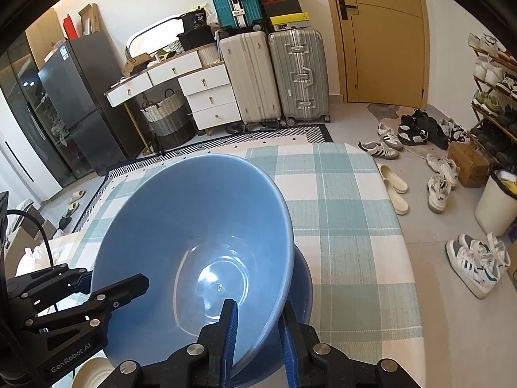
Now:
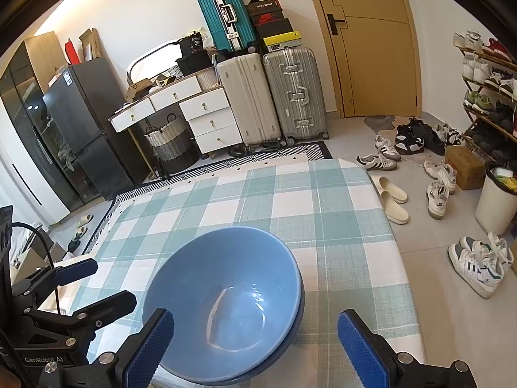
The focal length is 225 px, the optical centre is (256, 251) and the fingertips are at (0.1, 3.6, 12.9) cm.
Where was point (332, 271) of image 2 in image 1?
[336, 263]
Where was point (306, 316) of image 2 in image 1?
[313, 311]
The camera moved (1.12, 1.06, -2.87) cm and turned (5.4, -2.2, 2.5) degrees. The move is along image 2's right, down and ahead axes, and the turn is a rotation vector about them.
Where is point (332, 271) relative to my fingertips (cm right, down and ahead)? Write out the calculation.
Same point in image 1: (336, 263)
Lens distortion: small
With the camera's turn undone = (336, 263) rotated by (-5.4, 2.2, -2.5) degrees = (348, 281)
Disparity in x = 348 - 332 = 16 px
Pixels from centre = 348 - 256 = 92 px
Depth = (focal length * move right - pixels from centre * move ahead) / disparity = (225 * 1.12 - 92 * (-2.87)) / 16 = (252 - (-264.04)) / 16 = 516.04 / 16 = 32.3 cm
Right of the camera ~ 11.4 cm
Down from the camera ~ 3.0 cm
From the fingertips = (right, down, depth) - fingertips = (11.4, 3.0, 32.3) - (0.1, 3.6, 12.9) = (11.3, -0.6, 19.4) cm
Would closing now pinch that exact spot? no
